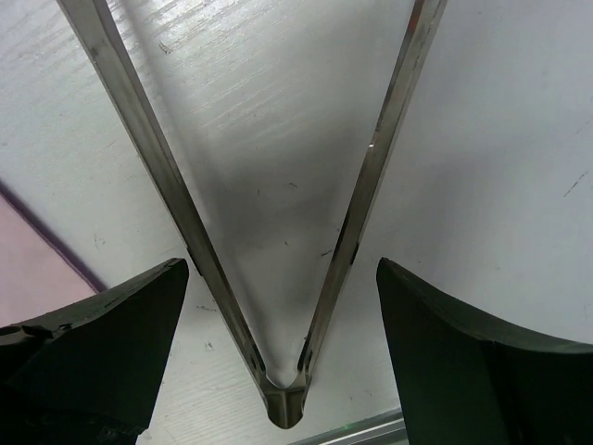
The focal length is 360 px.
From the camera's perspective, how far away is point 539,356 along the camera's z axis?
0.052 m

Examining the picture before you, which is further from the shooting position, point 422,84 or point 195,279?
point 195,279

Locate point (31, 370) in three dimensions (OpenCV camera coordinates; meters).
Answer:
(-0.047, 0.025, 0.064)

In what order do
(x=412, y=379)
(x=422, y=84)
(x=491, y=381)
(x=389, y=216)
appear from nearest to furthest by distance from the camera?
(x=491, y=381), (x=412, y=379), (x=422, y=84), (x=389, y=216)

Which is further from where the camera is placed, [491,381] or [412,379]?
[412,379]

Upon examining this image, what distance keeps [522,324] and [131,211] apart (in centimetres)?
20.4

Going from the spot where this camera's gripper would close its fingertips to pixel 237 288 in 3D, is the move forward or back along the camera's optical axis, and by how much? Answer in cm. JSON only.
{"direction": "forward", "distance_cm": 2.5}

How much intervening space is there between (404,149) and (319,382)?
143 mm

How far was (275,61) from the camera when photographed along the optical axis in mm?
124

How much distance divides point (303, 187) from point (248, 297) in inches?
2.49

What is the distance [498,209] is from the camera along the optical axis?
157 mm

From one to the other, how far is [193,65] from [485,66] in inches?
4.04

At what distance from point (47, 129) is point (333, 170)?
0.355ft

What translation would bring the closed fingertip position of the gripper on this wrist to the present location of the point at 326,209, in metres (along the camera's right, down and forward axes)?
(0.019, -0.024, 0.005)

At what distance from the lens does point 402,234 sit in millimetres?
162

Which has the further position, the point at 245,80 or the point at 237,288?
the point at 237,288

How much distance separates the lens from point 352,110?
0.439ft

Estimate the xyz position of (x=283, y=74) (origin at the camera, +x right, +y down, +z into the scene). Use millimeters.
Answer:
(-5, -54, 127)

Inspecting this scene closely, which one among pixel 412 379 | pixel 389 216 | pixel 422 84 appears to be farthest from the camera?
pixel 389 216

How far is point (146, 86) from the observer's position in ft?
0.416

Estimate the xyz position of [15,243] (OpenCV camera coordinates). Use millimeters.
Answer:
(-121, 7, 154)

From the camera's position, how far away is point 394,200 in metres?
0.153

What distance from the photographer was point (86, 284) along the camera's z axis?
0.166 meters

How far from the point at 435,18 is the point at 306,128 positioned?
0.056 metres

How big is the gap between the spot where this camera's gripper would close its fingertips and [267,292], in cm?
3.1

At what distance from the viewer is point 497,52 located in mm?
125

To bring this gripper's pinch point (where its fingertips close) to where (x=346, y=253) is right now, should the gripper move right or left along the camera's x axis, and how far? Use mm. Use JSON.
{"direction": "right", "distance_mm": 29}
